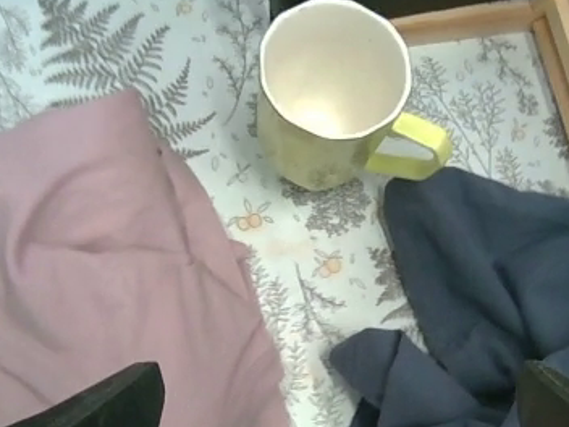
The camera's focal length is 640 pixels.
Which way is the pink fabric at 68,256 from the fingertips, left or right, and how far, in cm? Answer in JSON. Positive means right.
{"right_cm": -15}
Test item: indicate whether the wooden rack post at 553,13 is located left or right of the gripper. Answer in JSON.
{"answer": "right"}
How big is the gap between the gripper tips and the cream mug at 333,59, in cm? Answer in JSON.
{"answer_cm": 26}
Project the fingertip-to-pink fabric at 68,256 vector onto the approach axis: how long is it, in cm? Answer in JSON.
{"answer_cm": 16}
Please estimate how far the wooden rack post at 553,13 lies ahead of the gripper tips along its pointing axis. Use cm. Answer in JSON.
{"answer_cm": 37}
